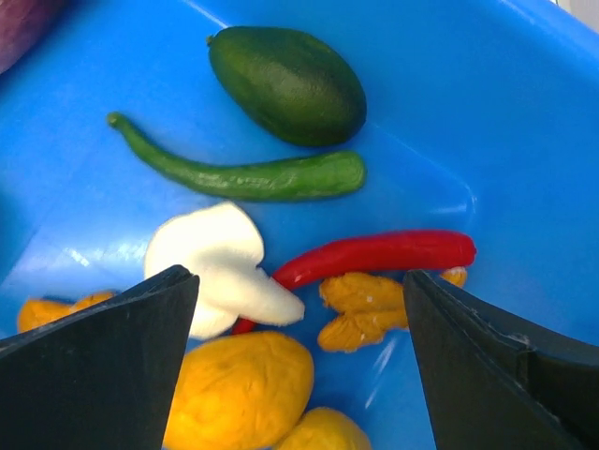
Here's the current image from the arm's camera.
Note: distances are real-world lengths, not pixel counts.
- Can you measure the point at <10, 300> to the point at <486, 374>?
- 26.8 cm
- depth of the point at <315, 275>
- 24.2 cm
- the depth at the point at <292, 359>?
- 22.1 cm
